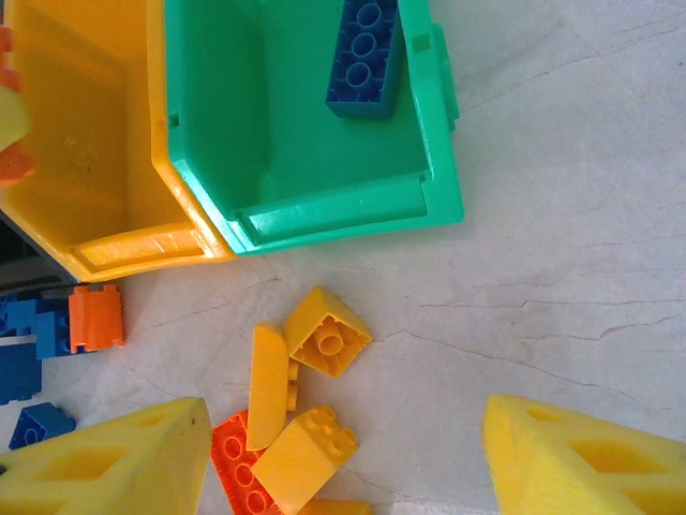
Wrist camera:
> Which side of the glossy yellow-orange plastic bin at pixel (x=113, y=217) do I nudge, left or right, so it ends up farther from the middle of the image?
right
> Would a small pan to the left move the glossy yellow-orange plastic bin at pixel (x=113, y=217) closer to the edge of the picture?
no
